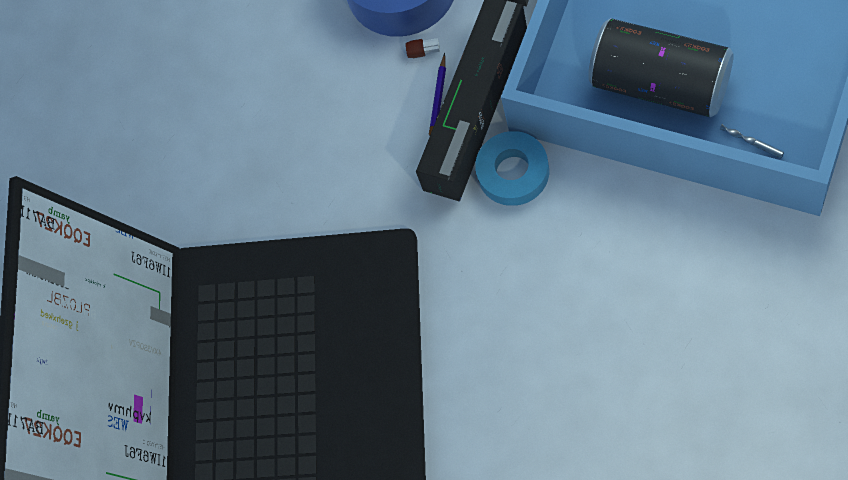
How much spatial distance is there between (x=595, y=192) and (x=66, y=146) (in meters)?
0.53

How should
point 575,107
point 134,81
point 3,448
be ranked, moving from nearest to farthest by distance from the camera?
point 3,448 < point 575,107 < point 134,81

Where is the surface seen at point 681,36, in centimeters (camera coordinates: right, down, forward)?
(23.7, -18.8, 144.7)

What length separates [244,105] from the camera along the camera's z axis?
5.096ft

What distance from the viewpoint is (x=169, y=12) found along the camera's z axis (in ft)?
5.26

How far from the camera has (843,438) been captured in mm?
1351

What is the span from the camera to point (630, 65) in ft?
4.71

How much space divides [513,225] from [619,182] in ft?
0.35

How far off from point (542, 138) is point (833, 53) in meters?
0.28

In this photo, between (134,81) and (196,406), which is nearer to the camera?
(196,406)

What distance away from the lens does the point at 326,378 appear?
142.6 centimetres

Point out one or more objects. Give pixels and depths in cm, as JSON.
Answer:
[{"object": "box", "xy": [472, 99], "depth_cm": 146.5}, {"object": "pencil", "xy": [438, 93], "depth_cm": 151.8}]

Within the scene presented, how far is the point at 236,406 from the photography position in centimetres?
143.0

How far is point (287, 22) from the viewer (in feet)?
5.18

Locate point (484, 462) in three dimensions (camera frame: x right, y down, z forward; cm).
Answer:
(5.4, 19.7, 139.0)

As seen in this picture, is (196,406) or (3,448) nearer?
(3,448)

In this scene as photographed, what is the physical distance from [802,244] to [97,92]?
27.88 inches

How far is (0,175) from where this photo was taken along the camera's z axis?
1.57 meters
